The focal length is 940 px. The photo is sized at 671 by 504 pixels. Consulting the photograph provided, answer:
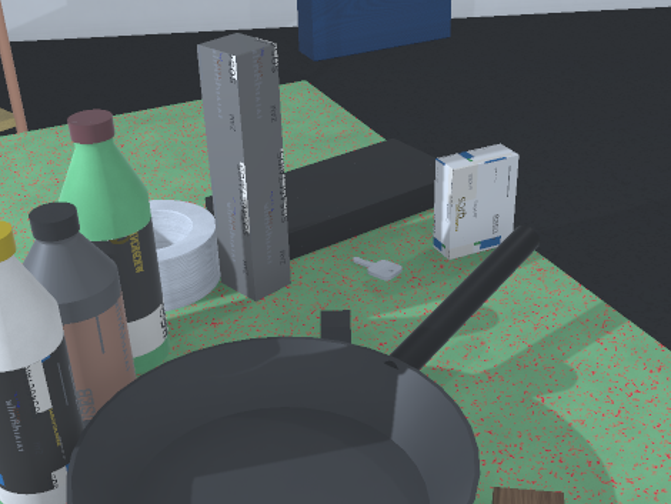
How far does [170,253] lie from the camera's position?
0.755m

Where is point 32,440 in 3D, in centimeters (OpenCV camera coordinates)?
(-17.9, 11.1, 54.3)

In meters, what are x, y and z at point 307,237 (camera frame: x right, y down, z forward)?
(-0.025, -0.013, 0.838)

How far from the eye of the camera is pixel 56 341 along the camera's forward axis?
53.5cm

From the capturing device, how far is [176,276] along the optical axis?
2.486 feet

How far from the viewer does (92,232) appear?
24.91 inches

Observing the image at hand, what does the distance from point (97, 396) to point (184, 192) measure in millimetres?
385

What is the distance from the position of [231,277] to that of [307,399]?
17.7 cm

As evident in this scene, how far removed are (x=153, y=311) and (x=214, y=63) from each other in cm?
18.9

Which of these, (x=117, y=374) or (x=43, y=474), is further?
(x=117, y=374)

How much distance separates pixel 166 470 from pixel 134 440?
0.092ft

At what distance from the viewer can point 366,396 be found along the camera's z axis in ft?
2.076

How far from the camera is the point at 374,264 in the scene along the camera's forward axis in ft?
2.687

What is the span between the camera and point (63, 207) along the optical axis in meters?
0.590

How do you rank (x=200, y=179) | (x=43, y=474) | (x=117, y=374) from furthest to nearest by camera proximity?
(x=200, y=179)
(x=117, y=374)
(x=43, y=474)

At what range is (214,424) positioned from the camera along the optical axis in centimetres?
63.3
